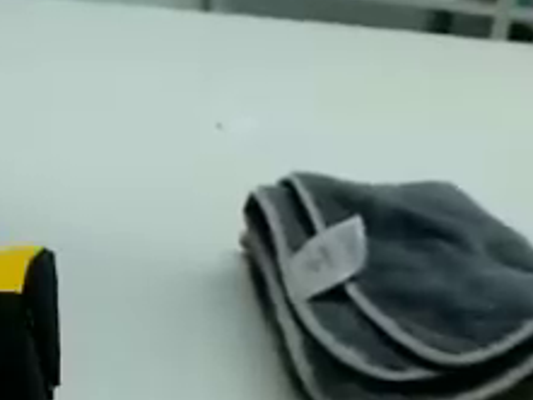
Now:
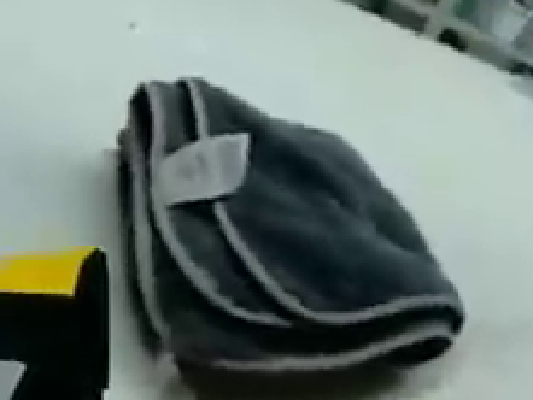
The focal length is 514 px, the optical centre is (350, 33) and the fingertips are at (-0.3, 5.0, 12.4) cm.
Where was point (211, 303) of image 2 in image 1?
[365, 373]
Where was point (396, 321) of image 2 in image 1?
[531, 343]
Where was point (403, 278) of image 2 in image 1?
[530, 300]
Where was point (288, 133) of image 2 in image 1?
[393, 197]
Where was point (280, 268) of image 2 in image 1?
[418, 326]
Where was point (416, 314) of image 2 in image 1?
out of view
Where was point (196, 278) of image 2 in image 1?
[347, 357]
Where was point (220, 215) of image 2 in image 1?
[353, 293]
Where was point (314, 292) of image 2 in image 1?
[451, 338]
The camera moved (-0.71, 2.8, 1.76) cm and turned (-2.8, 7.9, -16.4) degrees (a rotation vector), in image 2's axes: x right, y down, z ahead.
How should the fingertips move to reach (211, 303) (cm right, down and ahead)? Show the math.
In image 1: (365, 373)
Lens distortion: too large to triangulate
Depth ≈ 18.4 cm
Right of the camera ≈ -5.7 cm
Down from the camera ≈ 11.1 cm
From the fingertips = (right, down, depth) - fingertips = (-5.7, 11.1, 18.4) - (-0.3, 5.0, 12.4) = (-5.4, 6.1, 6.0) cm
Would the fingertips close on that exact spot? no
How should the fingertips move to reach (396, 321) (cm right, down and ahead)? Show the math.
In image 1: (531, 343)
Lens distortion: too large to triangulate
Depth ≈ 22.7 cm
Right of the camera ≈ 2.3 cm
Down from the camera ≈ 14.4 cm
From the fingertips = (right, down, depth) - fingertips = (2.3, 14.4, 22.7) - (-0.3, 5.0, 12.4) = (2.6, 9.4, 10.3) cm
Would the fingertips close on that exact spot? no
